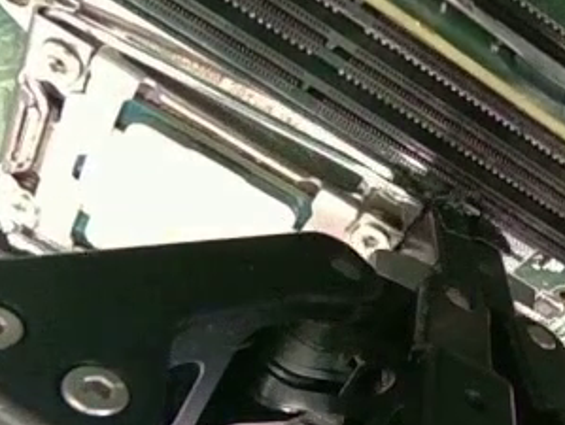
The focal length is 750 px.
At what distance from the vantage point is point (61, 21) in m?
0.15

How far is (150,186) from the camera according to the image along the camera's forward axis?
0.539 ft

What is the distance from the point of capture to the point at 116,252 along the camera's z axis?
0.305 feet

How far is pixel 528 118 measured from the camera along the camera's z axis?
0.13m

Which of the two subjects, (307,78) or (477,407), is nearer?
(477,407)

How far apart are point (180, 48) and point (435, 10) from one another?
5.0 cm

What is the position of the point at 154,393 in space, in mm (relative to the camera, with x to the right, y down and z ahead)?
(-12, 18, 75)

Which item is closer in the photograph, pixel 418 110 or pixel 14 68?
pixel 418 110

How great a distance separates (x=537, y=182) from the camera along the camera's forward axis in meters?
0.14

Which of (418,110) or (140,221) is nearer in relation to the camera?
(418,110)

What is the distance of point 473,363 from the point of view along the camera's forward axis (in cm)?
9.4

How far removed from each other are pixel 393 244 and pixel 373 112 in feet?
0.10

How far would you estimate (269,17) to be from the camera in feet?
0.45

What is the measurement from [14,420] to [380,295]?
61 mm

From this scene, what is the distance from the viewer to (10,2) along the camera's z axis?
0.15 m

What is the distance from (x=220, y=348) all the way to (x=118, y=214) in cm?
8.4

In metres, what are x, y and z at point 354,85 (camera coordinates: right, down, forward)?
(0.013, -0.023, 0.140)
